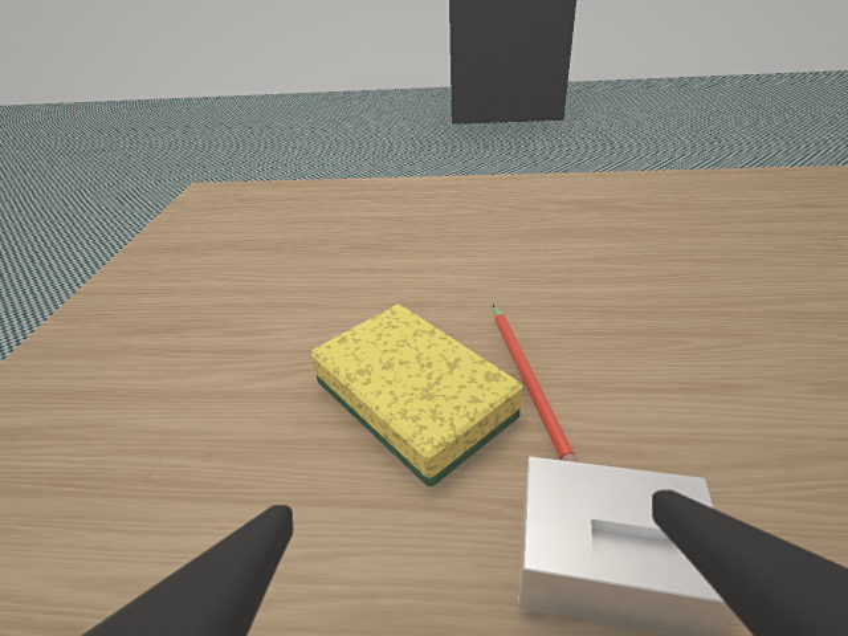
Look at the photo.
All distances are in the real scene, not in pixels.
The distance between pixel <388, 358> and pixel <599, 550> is 137 millimeters.
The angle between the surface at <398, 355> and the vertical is 90 degrees.
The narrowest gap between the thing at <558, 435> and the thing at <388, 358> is 9 millimeters.
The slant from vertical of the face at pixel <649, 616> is 0 degrees.
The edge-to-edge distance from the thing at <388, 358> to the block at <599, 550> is 32 millimeters.
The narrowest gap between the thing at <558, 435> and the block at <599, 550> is 8 millimeters.
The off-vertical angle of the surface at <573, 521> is 90 degrees.
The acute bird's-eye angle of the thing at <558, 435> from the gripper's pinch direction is 82 degrees.
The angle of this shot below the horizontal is 37 degrees.
